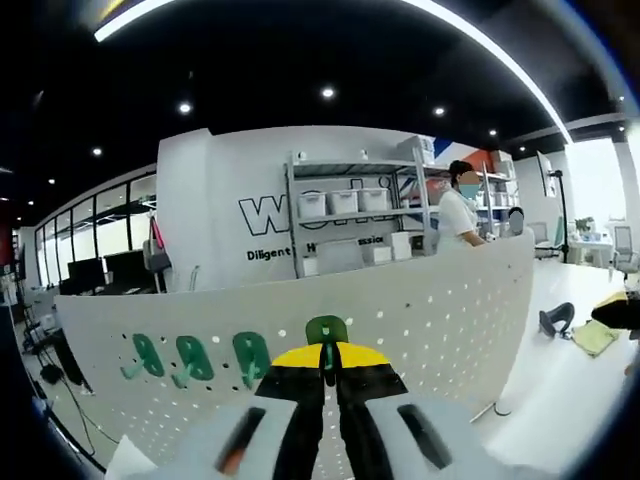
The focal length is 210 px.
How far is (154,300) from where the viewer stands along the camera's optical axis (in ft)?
0.390

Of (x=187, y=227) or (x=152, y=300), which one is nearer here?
(x=152, y=300)

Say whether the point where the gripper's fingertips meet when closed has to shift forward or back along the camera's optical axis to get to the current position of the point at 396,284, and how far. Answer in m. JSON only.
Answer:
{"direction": "forward", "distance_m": 0.035}

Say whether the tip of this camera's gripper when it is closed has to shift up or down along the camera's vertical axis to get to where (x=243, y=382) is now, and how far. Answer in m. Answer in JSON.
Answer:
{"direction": "down", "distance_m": 0.062}

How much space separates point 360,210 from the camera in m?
2.167

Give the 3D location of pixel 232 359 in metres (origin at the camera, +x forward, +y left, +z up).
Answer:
(0.135, 0.071, -0.088)

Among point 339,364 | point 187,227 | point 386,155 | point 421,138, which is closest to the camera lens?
point 339,364

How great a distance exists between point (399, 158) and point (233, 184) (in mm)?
2290

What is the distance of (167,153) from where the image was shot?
189.6 cm

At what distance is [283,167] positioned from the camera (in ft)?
8.190

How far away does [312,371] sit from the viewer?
75 millimetres

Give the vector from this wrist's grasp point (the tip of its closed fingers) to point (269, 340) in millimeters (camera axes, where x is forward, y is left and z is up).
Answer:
(16, 38, -19)

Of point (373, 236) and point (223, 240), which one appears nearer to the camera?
point (223, 240)

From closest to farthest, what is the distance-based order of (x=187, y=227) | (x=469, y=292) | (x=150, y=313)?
(x=150, y=313) < (x=469, y=292) < (x=187, y=227)

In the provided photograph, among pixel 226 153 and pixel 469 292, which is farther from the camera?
pixel 226 153

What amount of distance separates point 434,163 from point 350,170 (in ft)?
3.868

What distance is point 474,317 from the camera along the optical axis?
0.616 feet

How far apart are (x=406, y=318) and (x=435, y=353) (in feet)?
0.225

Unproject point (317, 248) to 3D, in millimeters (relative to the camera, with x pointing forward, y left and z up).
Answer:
(2040, 73, -35)

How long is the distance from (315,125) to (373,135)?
0.858 m

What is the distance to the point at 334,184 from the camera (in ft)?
8.630

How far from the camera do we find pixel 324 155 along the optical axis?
8.545 feet

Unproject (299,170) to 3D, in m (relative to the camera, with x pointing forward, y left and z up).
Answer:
(2.111, 0.268, 0.778)

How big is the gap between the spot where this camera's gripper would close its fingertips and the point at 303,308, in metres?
0.024

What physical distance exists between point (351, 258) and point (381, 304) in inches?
76.78

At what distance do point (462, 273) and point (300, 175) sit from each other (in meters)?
2.316

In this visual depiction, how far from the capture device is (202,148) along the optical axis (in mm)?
2020
